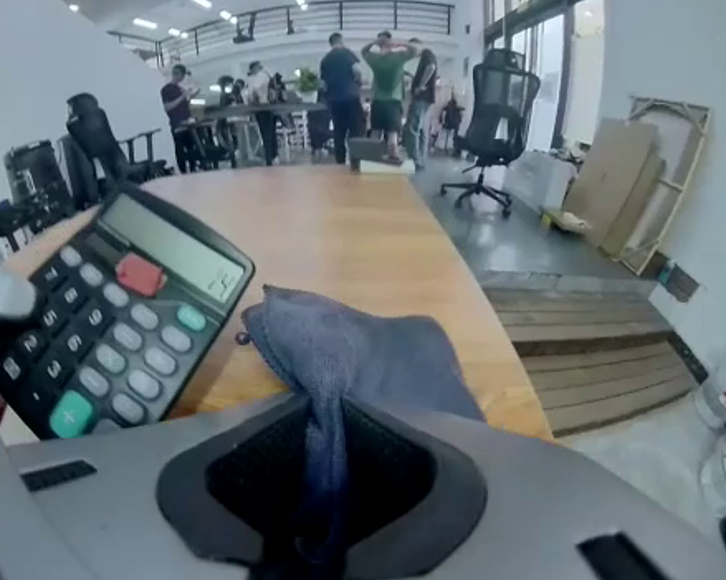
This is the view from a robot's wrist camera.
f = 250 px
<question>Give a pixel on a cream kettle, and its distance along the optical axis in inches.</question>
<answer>No cream kettle visible.</answer>
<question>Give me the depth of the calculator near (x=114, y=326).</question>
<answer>3.7 in.</answer>
